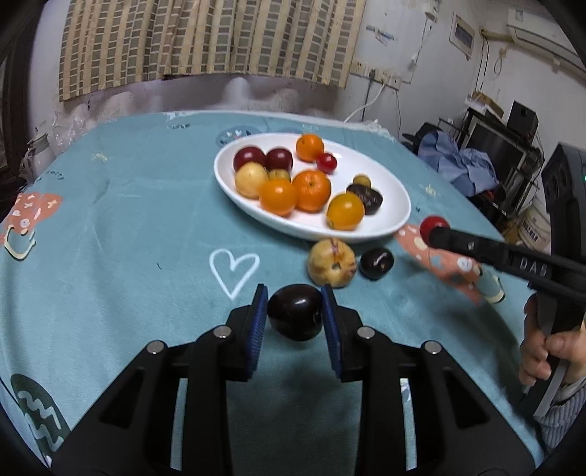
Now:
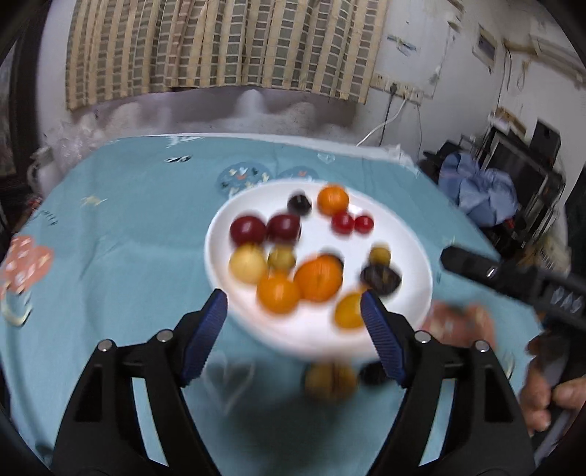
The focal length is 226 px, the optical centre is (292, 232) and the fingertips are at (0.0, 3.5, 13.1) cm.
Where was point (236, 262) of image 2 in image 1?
[242, 174]
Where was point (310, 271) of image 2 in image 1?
[304, 177]
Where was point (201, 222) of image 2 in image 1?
[204, 164]
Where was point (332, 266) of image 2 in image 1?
[322, 177]
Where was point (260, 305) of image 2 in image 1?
[263, 208]
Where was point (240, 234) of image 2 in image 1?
[243, 159]
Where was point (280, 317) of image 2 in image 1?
[280, 216]
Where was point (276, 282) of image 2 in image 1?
[277, 185]
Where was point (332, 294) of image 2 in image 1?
[322, 203]
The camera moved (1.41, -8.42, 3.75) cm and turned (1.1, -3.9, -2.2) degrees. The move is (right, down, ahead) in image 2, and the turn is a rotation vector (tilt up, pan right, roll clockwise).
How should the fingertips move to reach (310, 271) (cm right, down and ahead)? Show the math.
Match in image 1: (304, 177)
Lens distortion: small
Corrected for the turn = (304, 177) rotated by (-1.1, 3.9, 2.2) degrees = (321, 182)
Shift in y = 182 - 271 = -89 px
Pixels from centre = 182 - 232 = -50 px
Depth = (focal length * move down - pixels from centre * move ahead) / shift = (226 * (-8.42) - (-50) * 3.75) / (-89) = (-1902.92 - (-187.5)) / (-89) = -1715.42 / (-89) = 19.3 cm
Right of the camera = (x - centre x) * depth / focal length = (310 - 292) * 19.3 / 226 = 1.5 cm
Down from the camera = (y - centre y) * depth / focal length = (271 - 232) * 19.3 / 226 = 3.3 cm
Offset = (right, down, depth) - fingertips = (1.5, 3.3, 19.3) - (0.0, 3.5, 13.1) = (1.5, -0.2, 6.2) cm
Would closing now pinch that exact spot? no
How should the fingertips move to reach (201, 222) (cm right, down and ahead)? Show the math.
Match in image 1: (204, 164)
Lens distortion: too large to triangulate
Depth ≈ 26.9 cm
Right of the camera ≈ -11.6 cm
Down from the camera ≈ -1.2 cm
Offset = (right, down, depth) - fingertips = (-11.6, -1.2, 26.9) - (0.0, 3.5, 13.1) = (-11.6, -4.7, 13.8) cm
Would closing now pinch that exact spot? no
